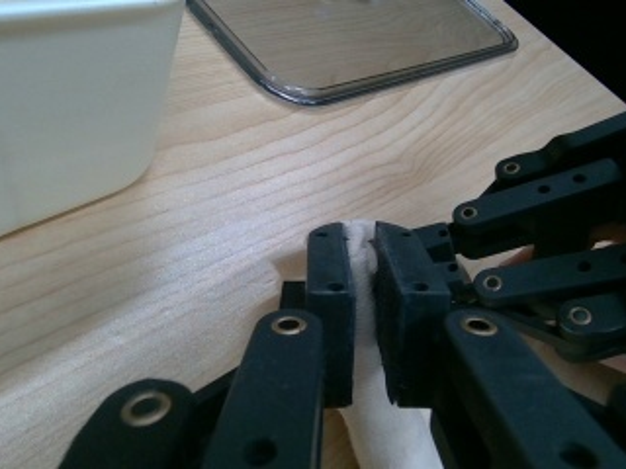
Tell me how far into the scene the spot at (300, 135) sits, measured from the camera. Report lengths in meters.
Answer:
Approximately 0.209 meters.
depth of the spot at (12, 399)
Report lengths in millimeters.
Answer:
Approximately 110 millimeters.
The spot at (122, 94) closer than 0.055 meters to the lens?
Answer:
No.
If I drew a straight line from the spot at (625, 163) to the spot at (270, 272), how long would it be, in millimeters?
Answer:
Approximately 120 millimeters.
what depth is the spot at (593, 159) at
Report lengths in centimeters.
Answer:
Approximately 13.6 centimeters.
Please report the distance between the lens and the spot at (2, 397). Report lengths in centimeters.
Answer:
Approximately 10.9 centimeters.
